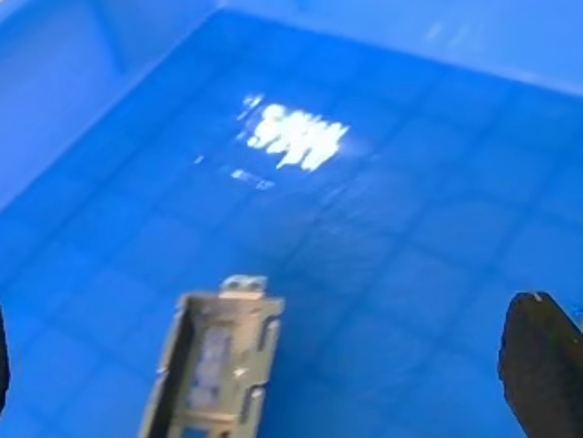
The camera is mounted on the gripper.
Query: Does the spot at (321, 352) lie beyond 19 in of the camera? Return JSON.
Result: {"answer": false}
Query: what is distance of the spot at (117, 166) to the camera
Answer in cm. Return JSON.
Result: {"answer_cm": 33.7}
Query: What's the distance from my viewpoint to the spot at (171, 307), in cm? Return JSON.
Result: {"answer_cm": 28.0}
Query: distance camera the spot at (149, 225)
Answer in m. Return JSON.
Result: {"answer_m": 0.310}
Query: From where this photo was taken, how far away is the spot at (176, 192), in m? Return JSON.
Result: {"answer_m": 0.320}
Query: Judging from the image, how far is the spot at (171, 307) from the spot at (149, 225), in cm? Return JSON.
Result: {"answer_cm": 4.4}
